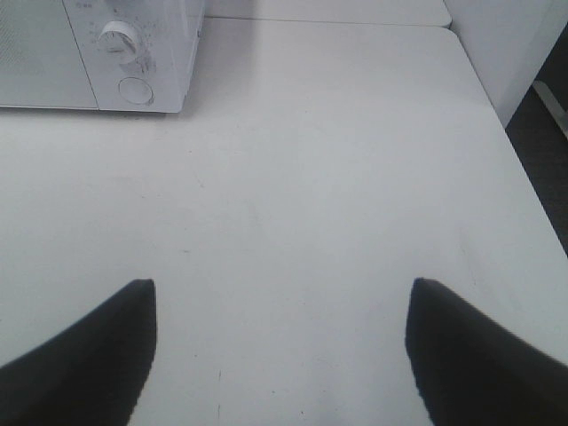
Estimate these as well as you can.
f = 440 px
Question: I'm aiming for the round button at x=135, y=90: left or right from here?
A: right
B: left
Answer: B

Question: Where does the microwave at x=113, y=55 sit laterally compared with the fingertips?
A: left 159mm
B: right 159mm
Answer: A

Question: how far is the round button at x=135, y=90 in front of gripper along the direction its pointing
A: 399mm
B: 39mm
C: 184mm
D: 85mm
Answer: A

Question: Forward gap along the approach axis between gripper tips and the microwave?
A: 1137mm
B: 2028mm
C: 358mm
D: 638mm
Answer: C

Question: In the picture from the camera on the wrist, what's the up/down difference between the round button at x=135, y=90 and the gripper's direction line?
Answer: up 6mm

